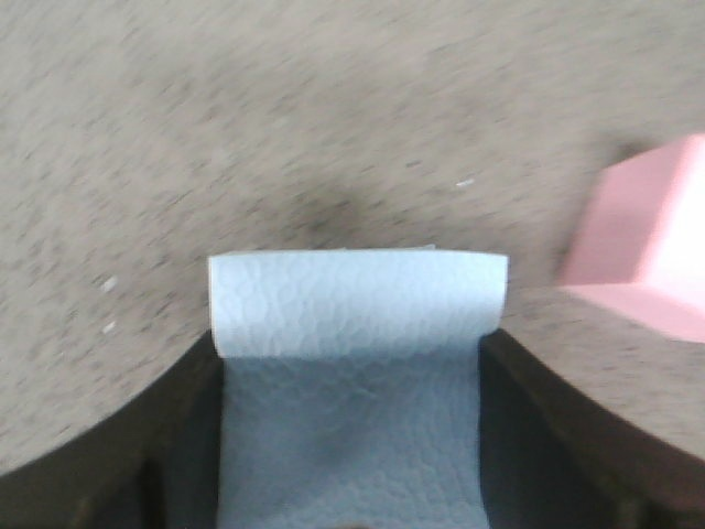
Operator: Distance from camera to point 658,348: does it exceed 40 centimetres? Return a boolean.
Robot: false
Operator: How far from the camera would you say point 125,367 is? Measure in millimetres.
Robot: It's roughly 227 millimetres from the lens.
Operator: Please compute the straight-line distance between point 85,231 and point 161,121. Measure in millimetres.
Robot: approx 57 millimetres
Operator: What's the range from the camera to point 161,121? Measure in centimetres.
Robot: Roughly 23.9 centimetres from the viewpoint.
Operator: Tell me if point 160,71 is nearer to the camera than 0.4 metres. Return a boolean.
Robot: true
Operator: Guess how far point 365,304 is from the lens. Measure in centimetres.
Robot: Point 365,304 sits about 10.3 centimetres away.
